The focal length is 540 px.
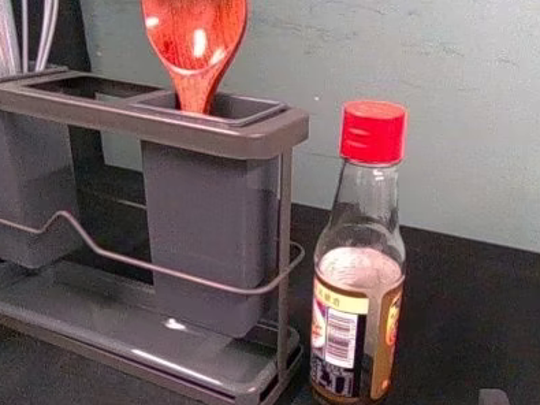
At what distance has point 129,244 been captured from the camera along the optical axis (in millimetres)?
543

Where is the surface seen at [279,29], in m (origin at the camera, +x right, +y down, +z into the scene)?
(0.016, -0.264, 0.829)

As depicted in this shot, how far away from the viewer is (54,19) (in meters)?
0.330

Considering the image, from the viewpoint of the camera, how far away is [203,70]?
11.31 inches

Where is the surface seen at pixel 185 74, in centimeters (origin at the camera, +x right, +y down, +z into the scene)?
(-4.4, -6.7, 29.0)

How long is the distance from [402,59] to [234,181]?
1.917 feet

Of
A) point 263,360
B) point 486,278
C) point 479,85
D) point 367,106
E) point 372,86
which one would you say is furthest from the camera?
point 372,86

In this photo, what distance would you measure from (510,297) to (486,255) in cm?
6.3

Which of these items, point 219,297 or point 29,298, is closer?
point 219,297

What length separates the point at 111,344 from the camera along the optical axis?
33.7 centimetres

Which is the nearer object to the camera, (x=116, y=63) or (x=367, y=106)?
(x=367, y=106)

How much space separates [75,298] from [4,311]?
42 mm

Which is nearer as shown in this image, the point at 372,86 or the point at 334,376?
the point at 334,376

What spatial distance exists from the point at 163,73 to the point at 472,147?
52.9 centimetres

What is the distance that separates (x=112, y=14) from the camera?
3.111 ft

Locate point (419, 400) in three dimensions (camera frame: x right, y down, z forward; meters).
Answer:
(0.089, 0.118, 0.311)

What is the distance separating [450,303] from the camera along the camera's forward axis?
40.5cm

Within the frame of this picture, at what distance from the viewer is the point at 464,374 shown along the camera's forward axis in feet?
1.091

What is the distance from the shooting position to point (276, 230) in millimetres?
284

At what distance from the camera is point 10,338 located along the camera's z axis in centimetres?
36.2

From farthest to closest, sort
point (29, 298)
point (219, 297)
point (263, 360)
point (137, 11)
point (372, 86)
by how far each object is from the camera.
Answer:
1. point (137, 11)
2. point (372, 86)
3. point (29, 298)
4. point (263, 360)
5. point (219, 297)

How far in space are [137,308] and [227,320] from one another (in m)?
0.103

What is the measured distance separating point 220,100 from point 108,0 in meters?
0.746
